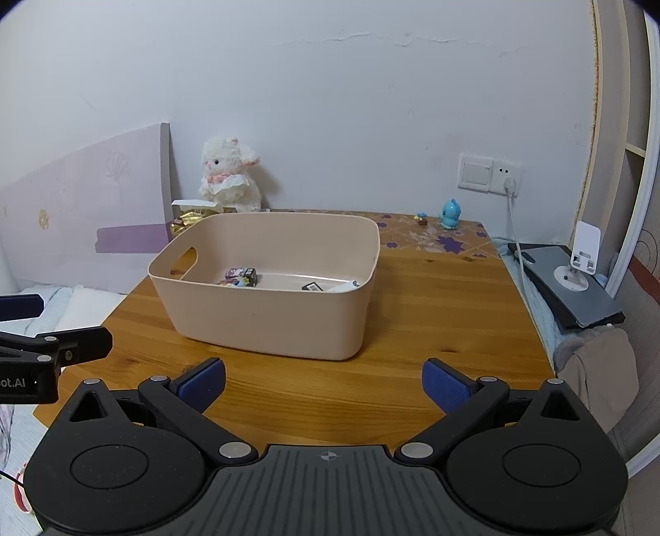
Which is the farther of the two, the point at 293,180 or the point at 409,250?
the point at 293,180

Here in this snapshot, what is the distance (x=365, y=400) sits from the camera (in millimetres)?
334

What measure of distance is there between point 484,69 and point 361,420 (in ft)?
2.503

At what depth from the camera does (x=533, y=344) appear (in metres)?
0.384

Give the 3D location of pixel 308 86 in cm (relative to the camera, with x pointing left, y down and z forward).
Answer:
(5.0, -48.6, 61.6)

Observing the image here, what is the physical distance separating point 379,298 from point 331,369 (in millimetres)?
161

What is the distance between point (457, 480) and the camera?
1.82 inches

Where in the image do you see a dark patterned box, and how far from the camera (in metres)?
(241, 274), 0.504 metres

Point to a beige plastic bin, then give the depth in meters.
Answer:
(272, 321), 0.337 meters

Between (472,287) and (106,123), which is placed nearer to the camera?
(472,287)

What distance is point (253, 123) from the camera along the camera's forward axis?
27.08 inches

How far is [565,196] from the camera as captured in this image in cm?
64.1

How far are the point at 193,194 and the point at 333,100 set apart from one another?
1.606 feet

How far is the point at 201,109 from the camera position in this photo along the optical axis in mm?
672

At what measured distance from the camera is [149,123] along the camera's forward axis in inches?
27.61

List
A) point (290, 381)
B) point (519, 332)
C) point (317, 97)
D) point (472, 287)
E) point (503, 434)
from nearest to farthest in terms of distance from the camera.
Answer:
point (503, 434), point (290, 381), point (519, 332), point (472, 287), point (317, 97)

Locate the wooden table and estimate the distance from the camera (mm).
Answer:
(445, 297), 484 mm

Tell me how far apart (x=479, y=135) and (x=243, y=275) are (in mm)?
629

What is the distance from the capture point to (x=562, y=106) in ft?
1.659

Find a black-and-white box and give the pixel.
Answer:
(312, 286)

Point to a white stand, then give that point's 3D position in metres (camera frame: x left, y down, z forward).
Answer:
[569, 284], at (-0.553, -0.013, 0.551)

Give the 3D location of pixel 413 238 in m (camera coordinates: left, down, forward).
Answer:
(-0.186, -0.113, 0.653)
